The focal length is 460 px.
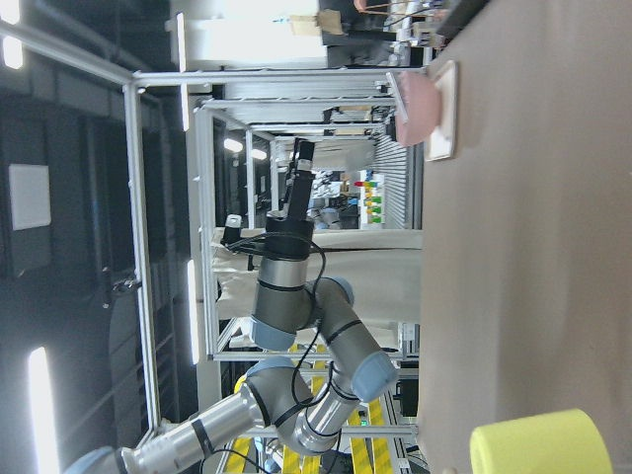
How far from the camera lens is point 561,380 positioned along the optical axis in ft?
1.812

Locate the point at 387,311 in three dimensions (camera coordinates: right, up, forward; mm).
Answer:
(322, -348, 2089)

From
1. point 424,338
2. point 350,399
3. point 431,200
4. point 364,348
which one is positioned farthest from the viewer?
point 424,338

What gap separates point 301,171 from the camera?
62.6cm

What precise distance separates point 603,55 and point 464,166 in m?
0.518

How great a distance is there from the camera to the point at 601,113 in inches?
18.35

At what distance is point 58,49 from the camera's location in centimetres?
103.5

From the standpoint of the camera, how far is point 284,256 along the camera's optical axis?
0.614 metres

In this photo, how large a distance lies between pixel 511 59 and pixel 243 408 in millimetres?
754

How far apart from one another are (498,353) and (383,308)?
4.339 feet

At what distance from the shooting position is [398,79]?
1231mm

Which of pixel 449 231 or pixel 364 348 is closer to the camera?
pixel 364 348

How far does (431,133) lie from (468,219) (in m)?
0.360

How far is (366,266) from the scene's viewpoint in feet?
6.686

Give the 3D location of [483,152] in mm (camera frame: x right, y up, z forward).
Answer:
(307, 153, 844)

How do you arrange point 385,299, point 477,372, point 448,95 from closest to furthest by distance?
point 477,372, point 448,95, point 385,299

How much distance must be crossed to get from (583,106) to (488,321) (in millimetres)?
439

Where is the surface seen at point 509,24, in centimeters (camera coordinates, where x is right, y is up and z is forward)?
(30.0, 33.1, 71.3)

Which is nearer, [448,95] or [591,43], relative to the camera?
[591,43]

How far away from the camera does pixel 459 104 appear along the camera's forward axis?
1.008 m

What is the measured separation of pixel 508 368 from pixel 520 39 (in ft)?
1.653

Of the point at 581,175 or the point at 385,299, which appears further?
the point at 385,299

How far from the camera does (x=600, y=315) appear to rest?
1.534 ft
